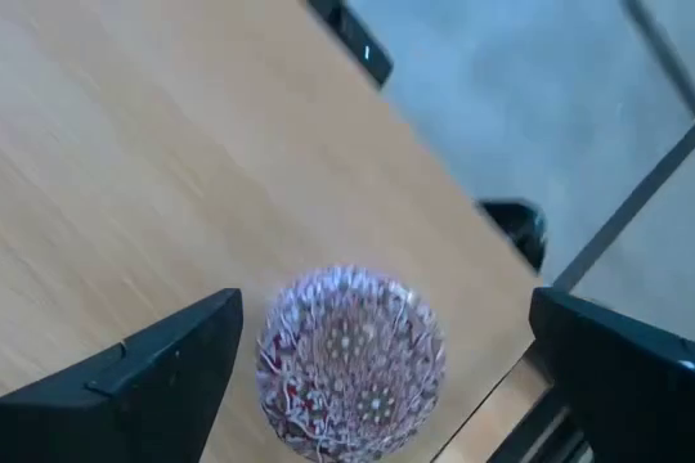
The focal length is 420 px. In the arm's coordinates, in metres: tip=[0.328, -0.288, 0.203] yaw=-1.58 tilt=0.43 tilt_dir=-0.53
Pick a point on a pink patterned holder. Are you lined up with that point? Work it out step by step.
Pink patterned holder: pixel (357, 387)
Spot straight below the gripper: (349, 280)
Gap right in the image ≈ -0.008 m
Gap up in the image ≈ -0.025 m
Image right, in the arm's axes = (cos(yaw), sin(yaw)) = (cos(-1.58), sin(-1.58)) = (-0.009, -1.000)
Image up, in the arm's axes = (-sin(yaw), cos(yaw)) = (1.000, -0.009)
Move = gap right × image right + gap up × image up = -0.008 × (-0.009, -1.000) + (-0.025) × (1.000, -0.009) = (-0.025, 0.008) m
Target = tip + move = (0.328, -0.288) + (-0.025, 0.008) = (0.303, -0.280) m
Length of the move = √((-0.025)² + 0.008²) = 0.026 m
Lined up (within 0.02 m)? 0.026 ≥ 0.02, so no
